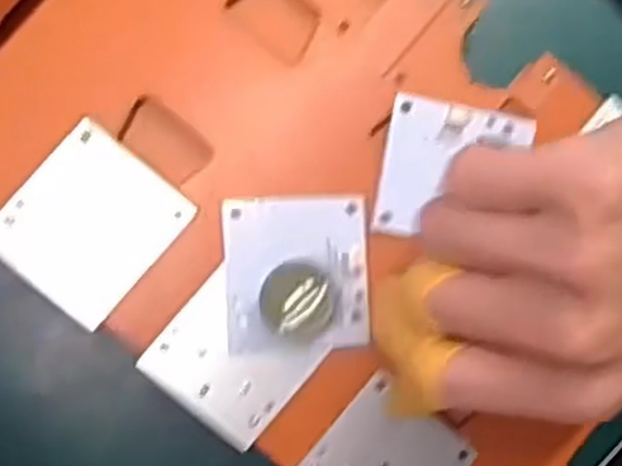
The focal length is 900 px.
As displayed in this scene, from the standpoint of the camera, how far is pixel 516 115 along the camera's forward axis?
0.293m

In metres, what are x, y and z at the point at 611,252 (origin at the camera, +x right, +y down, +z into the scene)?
(0.072, 0.005, 0.210)

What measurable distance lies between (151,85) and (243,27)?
35mm

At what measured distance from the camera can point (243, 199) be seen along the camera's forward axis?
291 mm

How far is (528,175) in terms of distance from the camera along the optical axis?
8.59 inches

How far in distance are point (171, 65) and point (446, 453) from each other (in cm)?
15.2

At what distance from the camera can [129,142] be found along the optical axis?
0.291 m

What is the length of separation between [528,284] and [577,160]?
3.5 centimetres

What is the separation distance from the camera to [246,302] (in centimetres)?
28.8

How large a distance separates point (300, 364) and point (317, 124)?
77 millimetres

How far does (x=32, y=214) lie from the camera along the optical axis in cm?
28.9

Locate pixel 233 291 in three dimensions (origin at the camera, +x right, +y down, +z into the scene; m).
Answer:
(-0.023, 0.019, 0.288)

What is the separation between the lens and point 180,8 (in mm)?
295

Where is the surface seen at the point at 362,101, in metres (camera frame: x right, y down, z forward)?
(0.018, -0.042, 0.295)

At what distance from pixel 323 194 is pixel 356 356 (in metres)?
0.053

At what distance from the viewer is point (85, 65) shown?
29.1 centimetres

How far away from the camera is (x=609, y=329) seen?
0.698 feet
